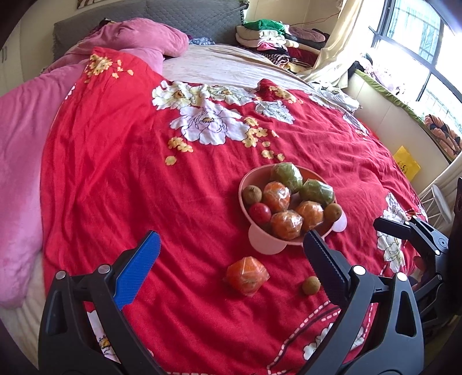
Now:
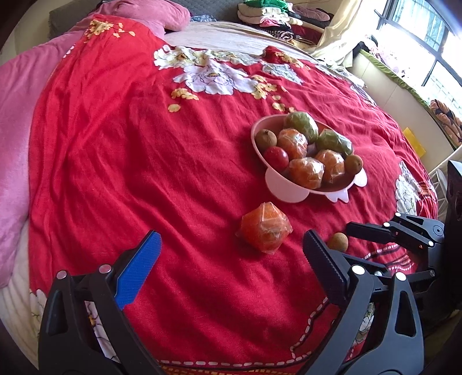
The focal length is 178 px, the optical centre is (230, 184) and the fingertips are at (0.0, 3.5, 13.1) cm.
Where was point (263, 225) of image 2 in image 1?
[243, 277]
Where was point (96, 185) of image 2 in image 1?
[106, 233]
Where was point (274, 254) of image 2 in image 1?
[253, 295]
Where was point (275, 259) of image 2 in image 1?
[254, 298]
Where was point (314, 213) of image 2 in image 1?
[291, 259]
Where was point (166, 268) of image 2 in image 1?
[168, 305]
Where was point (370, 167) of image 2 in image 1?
[352, 209]
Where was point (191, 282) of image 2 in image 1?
[188, 316]
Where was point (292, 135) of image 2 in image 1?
[276, 190]
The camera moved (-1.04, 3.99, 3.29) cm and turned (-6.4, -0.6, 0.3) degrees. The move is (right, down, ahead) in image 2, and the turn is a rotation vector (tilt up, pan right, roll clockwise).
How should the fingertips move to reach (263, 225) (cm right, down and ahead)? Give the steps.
Match in image 1: (243, 277)
Lens distortion: too large to triangulate
Depth: about 12.8 cm
Right of the camera: about 2.4 cm
Down from the camera: about 3.1 cm
From the fingertips = (right, down, depth) - fingertips = (2.4, 3.1, 12.8) - (0.0, 3.5, 13.1) = (2.4, -0.4, -0.3) cm
Between the fingers? maybe
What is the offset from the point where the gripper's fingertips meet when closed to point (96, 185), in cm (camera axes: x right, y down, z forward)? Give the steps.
Match in image 1: (106, 233)
Lens distortion: too large to triangulate
Depth: about 14.4 cm
Right of the camera: about -13.6 cm
Down from the camera: about 0.1 cm
From the fingertips = (right, down, depth) - fingertips = (-13.6, 0.1, 14.4) - (0.0, 3.5, 13.1) = (-13.6, -3.4, 1.3) cm
Between the fingers? no
